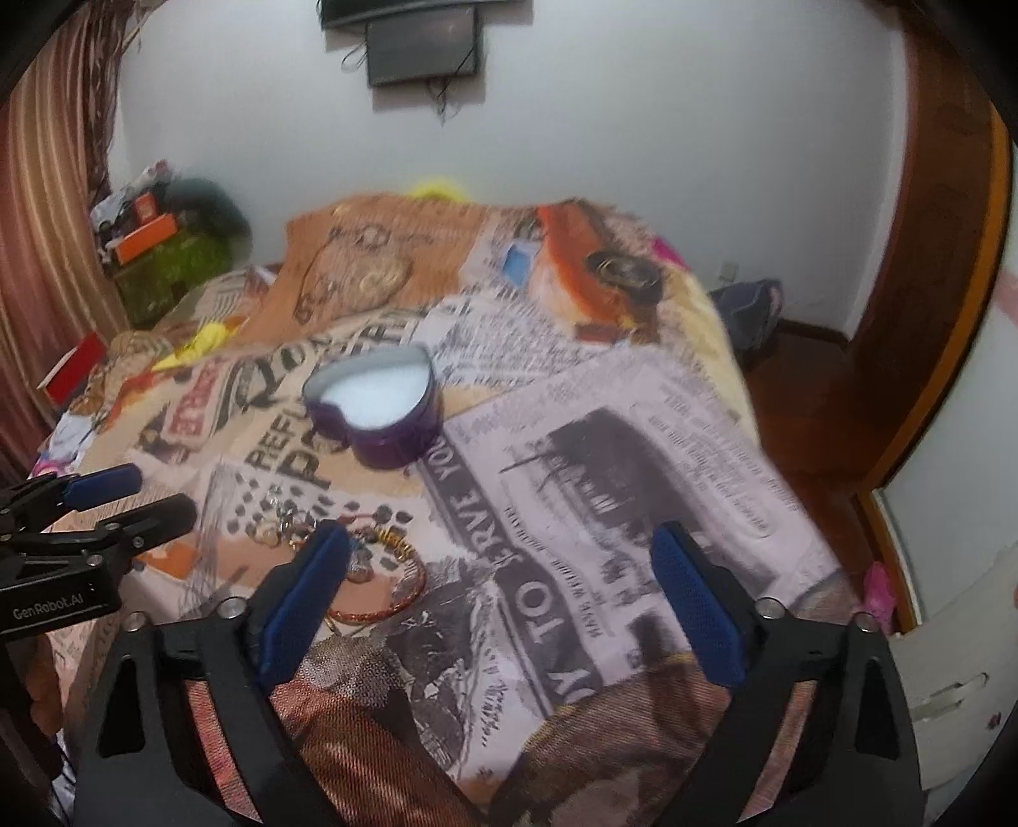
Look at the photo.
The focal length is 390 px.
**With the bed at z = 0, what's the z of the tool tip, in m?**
~0.064 metres.

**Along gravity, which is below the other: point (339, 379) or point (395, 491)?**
Point (395, 491).

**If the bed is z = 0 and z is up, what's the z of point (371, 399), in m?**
~0.022 metres.

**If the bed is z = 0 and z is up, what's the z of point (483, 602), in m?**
~0.021 metres.

